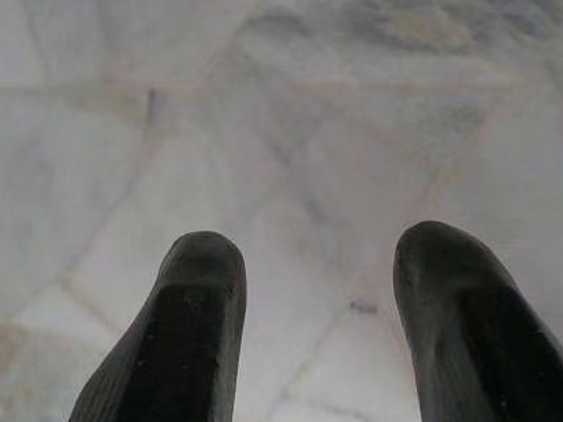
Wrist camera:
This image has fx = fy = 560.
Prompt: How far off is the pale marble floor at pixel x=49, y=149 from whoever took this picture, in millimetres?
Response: ~790 mm.

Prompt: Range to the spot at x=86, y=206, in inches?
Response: ~29.9 in.

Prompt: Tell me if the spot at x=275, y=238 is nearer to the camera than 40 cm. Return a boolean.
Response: False

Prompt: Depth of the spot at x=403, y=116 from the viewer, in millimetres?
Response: ~674 mm.

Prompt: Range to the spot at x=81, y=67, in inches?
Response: ~31.6 in.

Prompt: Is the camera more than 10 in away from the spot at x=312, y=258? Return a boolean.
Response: True

